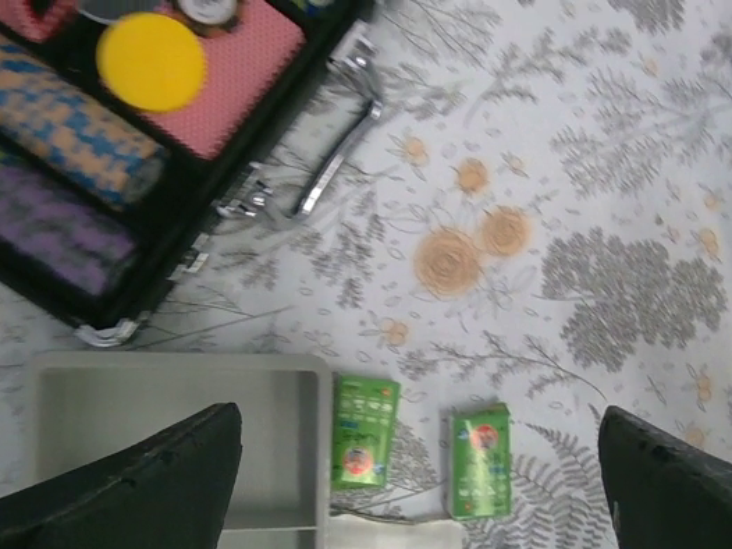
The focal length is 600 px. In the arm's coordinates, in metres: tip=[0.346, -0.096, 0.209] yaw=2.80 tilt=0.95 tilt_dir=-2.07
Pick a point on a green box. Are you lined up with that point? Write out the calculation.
Green box: pixel (365, 396)
Going straight down, the gripper lands at: (347, 394)
Offset right in the image ≈ 0.009 m
Offset up in the image ≈ -0.001 m
Image right, in the arm's axes = (cos(yaw), sin(yaw)) = (cos(2.80), sin(2.80)) = (-0.942, 0.335)
Image up, in the arm's axes = (-sin(yaw), cos(yaw)) = (-0.335, -0.942)
Move = offset right * image right + offset up * image up = 0.009 * (-0.942, 0.335) + (-0.001) * (-0.335, -0.942) = (-0.008, 0.004) m
Goal = tip + move = (0.346, -0.096) + (-0.008, 0.004) = (0.338, -0.092) m
Length of the move = sqrt((-0.008)^2 + 0.004^2) = 0.009 m
Lined up (within 0.02 m)? 0.009 < 0.02, so yes
